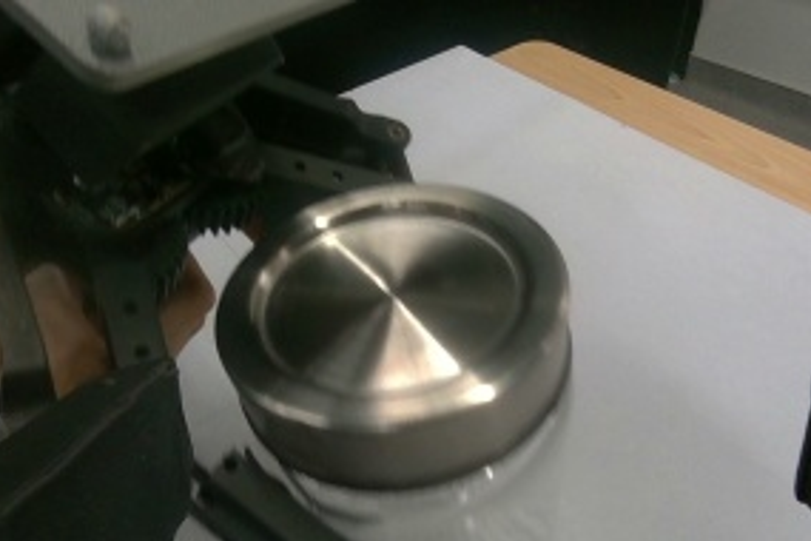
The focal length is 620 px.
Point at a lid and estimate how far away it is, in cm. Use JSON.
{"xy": [396, 306], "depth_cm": 12.3}
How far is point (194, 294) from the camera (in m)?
0.18
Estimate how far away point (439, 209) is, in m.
0.14
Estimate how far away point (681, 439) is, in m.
0.29
